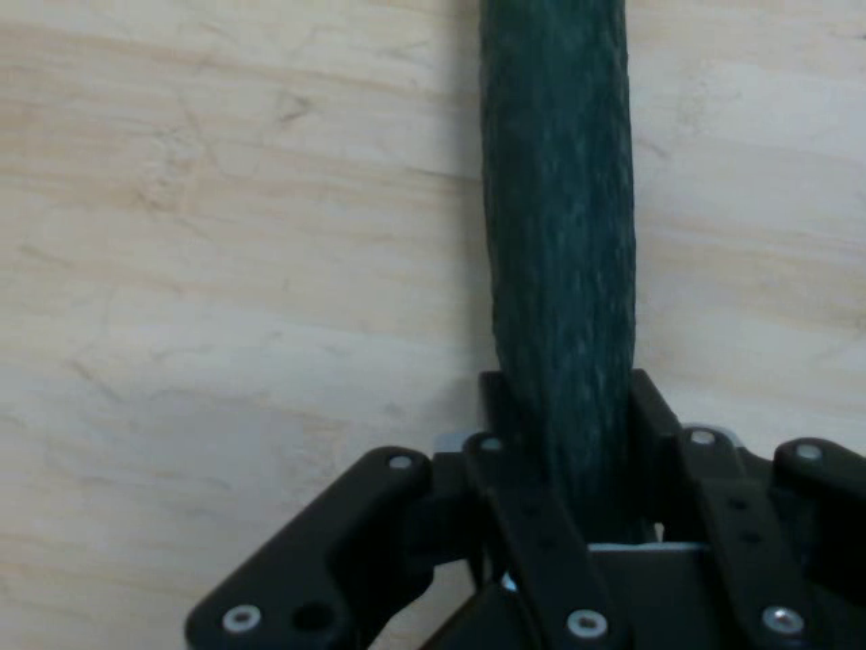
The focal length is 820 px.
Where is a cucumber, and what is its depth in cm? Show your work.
Pixel: (555, 60)
Edge pixels: (492, 272), (634, 267)
Span in the image = √((634 − 492)² + (272 − 267)²) = 142 px
True span ≈ 3.2 cm
Distance from the camera = focal length × true span / span in the image = 820 × 3.2 / 142 = 18.5 cm
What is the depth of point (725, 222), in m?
0.223
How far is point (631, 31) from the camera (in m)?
0.237
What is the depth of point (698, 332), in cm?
21.6
